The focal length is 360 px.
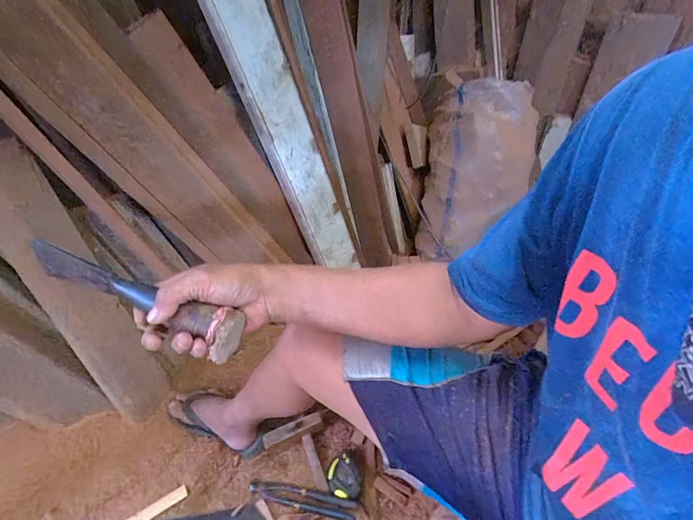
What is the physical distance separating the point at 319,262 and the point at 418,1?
1.27 meters

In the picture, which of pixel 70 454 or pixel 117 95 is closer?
pixel 117 95

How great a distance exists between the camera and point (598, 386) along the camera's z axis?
278 mm

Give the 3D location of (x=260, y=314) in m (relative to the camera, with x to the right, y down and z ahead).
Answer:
(-0.094, 0.060, 0.393)

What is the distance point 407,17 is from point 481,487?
1766 mm

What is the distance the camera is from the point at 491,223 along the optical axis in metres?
1.29

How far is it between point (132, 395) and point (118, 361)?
0.11 metres

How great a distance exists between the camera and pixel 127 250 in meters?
0.88

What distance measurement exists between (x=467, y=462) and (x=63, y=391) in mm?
850

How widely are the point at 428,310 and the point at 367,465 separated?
48.6 centimetres

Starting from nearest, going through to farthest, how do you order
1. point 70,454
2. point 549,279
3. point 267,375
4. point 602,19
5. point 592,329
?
point 592,329, point 549,279, point 267,375, point 70,454, point 602,19

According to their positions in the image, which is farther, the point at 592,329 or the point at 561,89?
the point at 561,89

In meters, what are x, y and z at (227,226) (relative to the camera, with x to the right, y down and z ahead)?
(-0.319, -0.090, 0.962)

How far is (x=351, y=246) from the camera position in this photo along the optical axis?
1.14 m

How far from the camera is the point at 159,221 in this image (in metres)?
0.87

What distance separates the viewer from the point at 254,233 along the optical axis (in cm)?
101.6

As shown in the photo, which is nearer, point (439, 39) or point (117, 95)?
point (117, 95)

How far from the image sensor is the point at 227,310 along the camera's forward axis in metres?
0.37

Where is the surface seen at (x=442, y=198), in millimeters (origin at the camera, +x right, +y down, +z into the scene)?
(380, -242, 1416)

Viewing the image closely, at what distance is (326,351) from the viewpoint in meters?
0.48

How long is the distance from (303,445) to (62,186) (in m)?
0.74

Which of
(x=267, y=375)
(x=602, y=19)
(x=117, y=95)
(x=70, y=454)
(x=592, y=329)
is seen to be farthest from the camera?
(x=602, y=19)

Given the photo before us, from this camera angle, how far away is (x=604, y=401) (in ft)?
0.91
